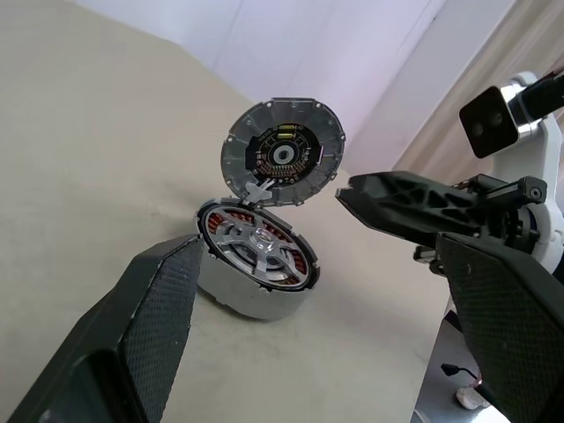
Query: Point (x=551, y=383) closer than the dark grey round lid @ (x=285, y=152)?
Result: Yes.
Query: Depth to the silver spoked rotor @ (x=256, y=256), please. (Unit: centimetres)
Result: 22.1
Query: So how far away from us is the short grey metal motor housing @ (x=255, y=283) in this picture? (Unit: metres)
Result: 0.201
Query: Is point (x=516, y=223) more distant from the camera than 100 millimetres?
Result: Yes.
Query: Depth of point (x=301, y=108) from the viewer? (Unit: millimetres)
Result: 202
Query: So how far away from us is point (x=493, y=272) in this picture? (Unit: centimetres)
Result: 7.6
